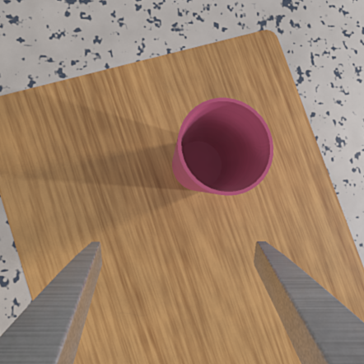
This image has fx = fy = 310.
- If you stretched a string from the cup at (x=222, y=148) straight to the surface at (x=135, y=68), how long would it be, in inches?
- 5.2 inches.
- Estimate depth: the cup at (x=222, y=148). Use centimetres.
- 33.5 centimetres.
